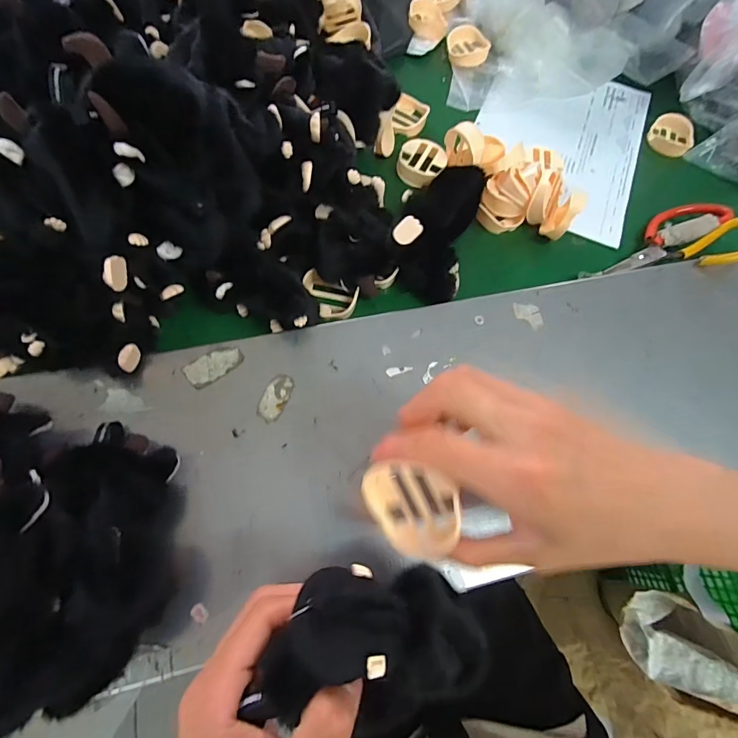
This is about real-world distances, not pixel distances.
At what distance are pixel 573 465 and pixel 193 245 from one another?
327 millimetres

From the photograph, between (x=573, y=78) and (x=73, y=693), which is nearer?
(x=73, y=693)

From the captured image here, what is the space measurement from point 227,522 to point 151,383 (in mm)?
134

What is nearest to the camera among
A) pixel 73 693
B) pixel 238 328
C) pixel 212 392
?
pixel 73 693

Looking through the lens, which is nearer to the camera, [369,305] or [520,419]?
[520,419]

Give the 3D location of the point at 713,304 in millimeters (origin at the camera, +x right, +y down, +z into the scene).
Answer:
(351, -66, 417)

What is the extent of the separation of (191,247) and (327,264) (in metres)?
0.119

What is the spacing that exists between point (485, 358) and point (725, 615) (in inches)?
22.60

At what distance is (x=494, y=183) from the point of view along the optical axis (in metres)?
0.459

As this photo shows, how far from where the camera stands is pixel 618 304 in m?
0.412

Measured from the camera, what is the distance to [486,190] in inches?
18.13

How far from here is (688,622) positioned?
66.8cm

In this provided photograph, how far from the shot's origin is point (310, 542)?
31.3cm

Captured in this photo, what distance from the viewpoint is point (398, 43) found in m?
0.542

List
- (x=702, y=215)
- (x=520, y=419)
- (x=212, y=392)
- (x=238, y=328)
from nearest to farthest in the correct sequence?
(x=520, y=419) < (x=212, y=392) < (x=238, y=328) < (x=702, y=215)

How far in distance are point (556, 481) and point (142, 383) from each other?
0.322 m

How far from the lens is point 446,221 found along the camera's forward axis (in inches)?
15.96

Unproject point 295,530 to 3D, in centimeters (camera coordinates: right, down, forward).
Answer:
(-5.6, 12.4, 31.4)

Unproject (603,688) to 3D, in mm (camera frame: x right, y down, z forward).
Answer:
(363, 495, 632)

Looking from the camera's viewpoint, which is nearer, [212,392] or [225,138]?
[225,138]

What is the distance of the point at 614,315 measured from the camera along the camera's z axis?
404 millimetres

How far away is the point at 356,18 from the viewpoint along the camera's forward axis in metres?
0.528

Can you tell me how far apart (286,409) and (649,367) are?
0.344 meters
